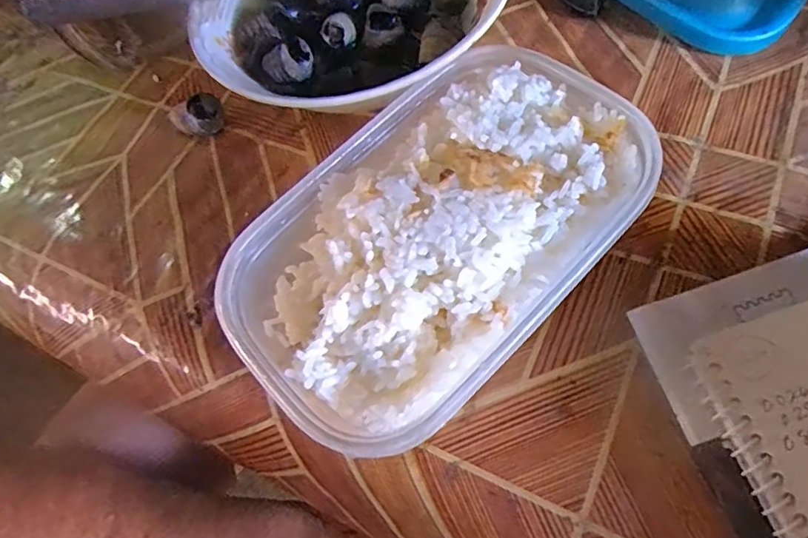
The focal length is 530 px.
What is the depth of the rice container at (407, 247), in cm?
21.6
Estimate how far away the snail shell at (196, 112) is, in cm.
29.2
